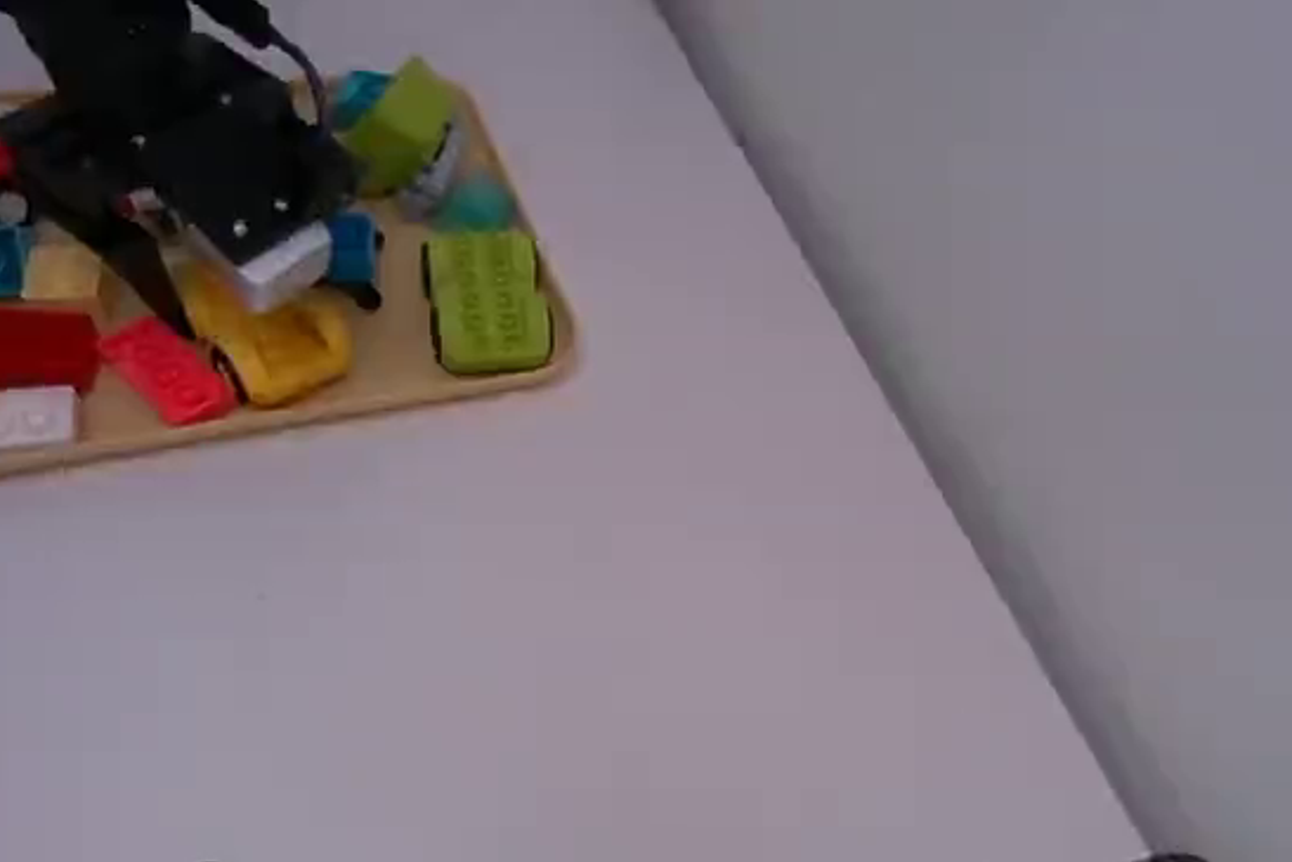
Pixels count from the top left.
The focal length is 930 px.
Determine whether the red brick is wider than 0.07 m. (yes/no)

no

